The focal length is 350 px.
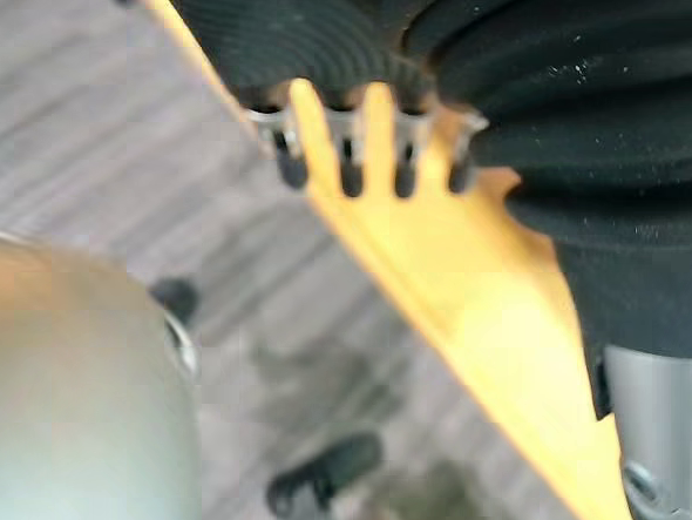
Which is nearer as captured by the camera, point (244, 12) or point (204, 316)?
point (244, 12)

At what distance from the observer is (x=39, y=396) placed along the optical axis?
107 mm

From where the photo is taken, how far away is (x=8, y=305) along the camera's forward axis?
11.7cm

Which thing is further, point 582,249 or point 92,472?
point 92,472

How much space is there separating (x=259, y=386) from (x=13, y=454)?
0.448 metres

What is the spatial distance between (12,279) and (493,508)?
728 mm

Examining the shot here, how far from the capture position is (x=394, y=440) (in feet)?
1.842

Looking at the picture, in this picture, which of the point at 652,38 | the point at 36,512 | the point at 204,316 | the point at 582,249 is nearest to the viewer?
the point at 652,38

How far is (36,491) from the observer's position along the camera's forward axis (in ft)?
0.324

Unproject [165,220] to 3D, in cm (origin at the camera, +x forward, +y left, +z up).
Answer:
(50.5, 24.9, 5.5)

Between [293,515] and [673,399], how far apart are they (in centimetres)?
57.7

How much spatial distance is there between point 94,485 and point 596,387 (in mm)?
153

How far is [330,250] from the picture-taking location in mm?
557

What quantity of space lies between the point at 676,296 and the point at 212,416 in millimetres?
552

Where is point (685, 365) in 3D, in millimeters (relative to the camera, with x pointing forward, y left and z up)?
(76, -77, -24)

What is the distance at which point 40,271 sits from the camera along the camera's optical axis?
137mm

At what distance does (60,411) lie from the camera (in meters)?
0.109

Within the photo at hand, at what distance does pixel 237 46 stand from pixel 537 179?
7.6cm

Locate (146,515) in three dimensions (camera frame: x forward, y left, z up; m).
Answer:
(0.124, 0.069, -0.088)

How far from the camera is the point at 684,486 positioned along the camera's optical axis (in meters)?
0.102

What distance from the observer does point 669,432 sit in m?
0.092

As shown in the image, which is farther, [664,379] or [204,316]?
[204,316]

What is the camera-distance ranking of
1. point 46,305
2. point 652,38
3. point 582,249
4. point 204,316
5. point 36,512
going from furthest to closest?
point 204,316, point 46,305, point 36,512, point 582,249, point 652,38
